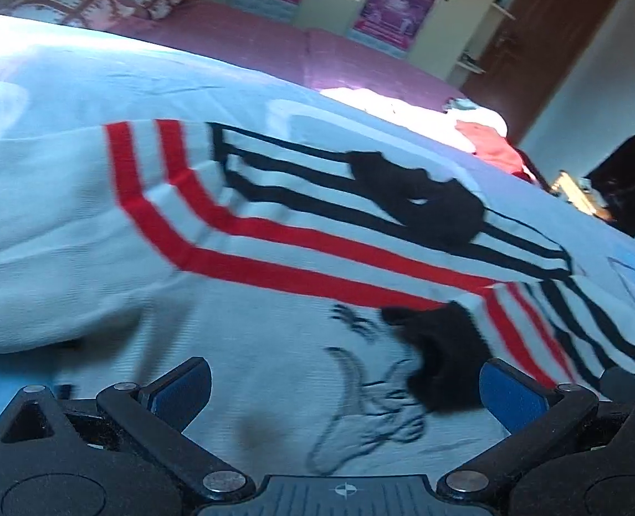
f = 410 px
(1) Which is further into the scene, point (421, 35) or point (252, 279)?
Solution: Point (421, 35), it's more distant.
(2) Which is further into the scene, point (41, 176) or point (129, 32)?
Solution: Point (129, 32), it's more distant.
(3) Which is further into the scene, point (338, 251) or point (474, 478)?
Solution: Point (338, 251), it's more distant.
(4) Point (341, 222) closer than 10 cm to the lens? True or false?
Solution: false
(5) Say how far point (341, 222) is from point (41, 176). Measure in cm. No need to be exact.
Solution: Approximately 19 cm.
